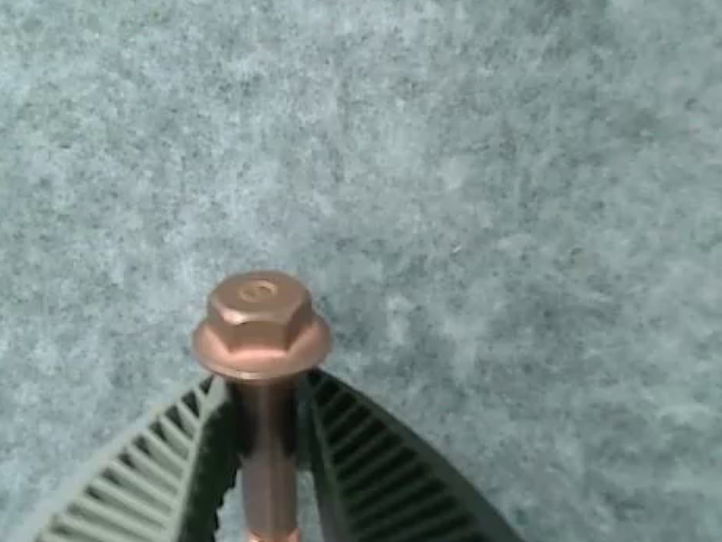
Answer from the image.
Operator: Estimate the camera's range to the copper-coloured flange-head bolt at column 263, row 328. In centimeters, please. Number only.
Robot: 10.9
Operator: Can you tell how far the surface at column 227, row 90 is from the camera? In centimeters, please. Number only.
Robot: 14.9
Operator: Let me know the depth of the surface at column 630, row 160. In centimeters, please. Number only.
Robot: 15.5
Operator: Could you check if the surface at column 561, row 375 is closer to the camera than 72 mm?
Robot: No.
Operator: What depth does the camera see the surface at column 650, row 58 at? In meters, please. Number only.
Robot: 0.158
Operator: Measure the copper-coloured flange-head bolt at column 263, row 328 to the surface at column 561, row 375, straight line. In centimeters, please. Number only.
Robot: 6.8
